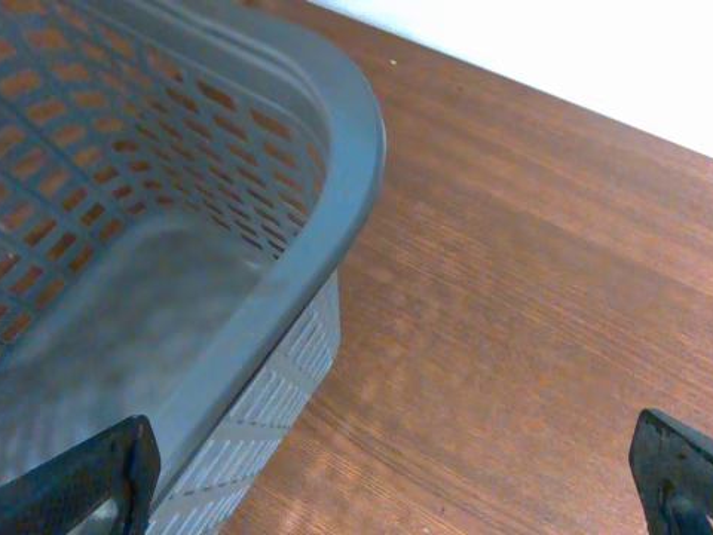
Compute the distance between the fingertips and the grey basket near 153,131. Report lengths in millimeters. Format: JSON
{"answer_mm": 331}
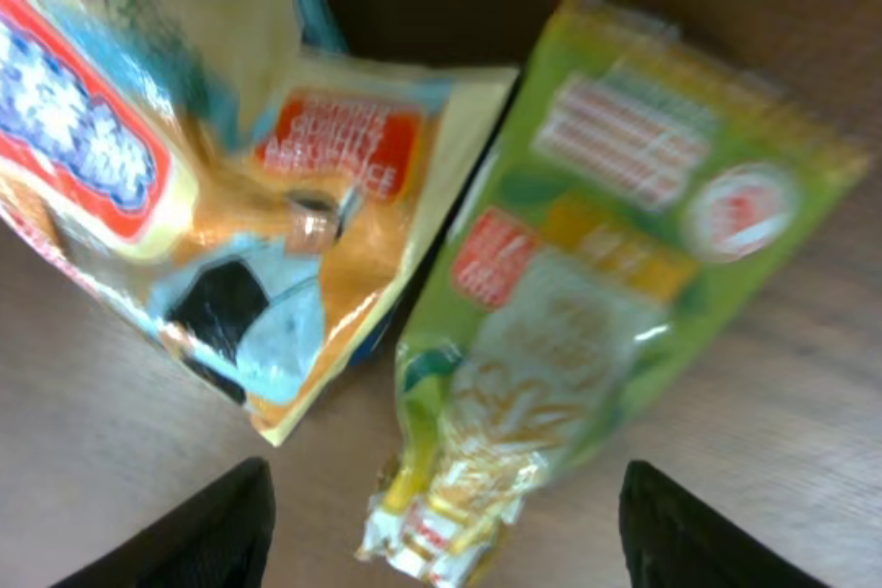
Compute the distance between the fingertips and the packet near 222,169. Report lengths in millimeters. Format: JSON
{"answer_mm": 82}
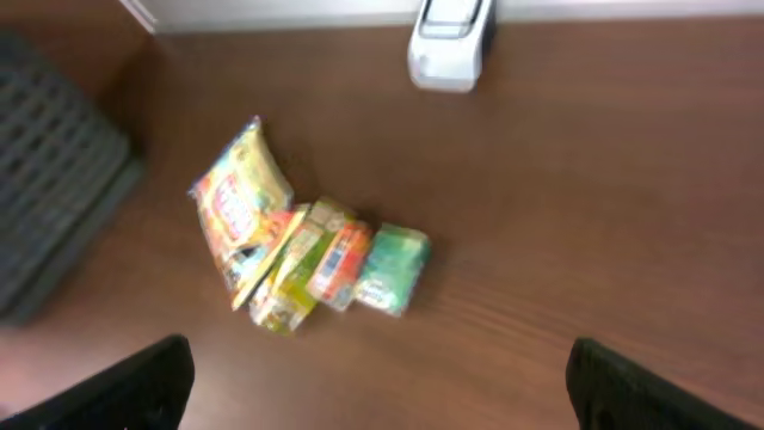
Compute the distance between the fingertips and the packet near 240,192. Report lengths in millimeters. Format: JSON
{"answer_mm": 414}
